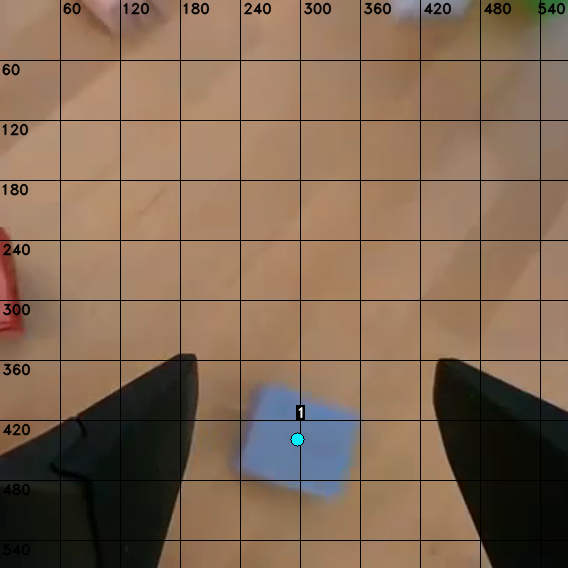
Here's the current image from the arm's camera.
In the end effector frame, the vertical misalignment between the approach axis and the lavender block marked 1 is 0.104 m down.
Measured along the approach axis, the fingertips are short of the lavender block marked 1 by 0.121 m.
